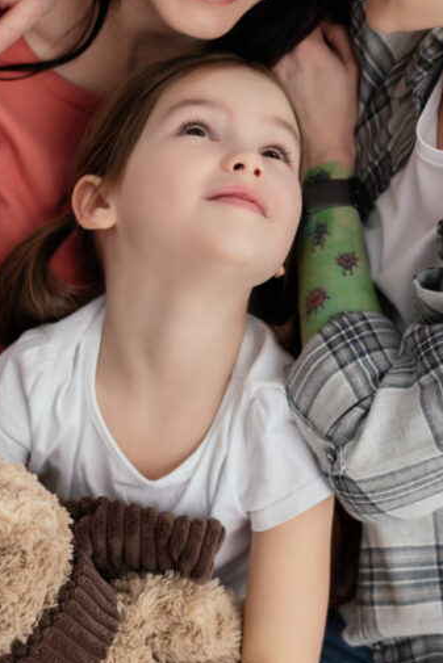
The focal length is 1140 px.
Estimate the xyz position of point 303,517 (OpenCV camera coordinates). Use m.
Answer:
(0.08, 0.17, 1.06)

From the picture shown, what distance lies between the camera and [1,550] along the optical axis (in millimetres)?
851

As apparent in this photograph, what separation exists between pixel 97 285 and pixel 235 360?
0.20m

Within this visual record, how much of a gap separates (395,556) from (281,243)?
12.8 inches

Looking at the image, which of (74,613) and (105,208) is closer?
(74,613)

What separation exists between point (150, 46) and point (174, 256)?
13.2 inches

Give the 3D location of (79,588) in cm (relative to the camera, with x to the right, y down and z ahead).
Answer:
(-11, 20, 91)

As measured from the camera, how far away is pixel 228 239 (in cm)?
101

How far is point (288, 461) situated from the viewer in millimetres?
1056

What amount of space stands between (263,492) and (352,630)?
23cm

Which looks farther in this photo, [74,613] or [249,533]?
[249,533]

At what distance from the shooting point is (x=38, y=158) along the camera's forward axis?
121cm

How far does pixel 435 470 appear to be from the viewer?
3.27ft

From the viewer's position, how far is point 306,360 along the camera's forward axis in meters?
1.06

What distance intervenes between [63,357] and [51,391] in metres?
0.04

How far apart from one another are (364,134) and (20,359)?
17.3 inches

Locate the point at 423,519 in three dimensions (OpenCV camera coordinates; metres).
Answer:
(0.20, 0.18, 1.11)

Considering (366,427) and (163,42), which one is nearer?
(366,427)

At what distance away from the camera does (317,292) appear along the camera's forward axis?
1108mm

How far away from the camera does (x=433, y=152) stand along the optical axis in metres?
1.11

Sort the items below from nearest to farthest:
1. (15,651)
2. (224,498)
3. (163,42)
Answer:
(15,651), (224,498), (163,42)

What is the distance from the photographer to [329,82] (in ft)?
3.97

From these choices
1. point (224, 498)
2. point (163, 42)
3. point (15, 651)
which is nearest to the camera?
point (15, 651)
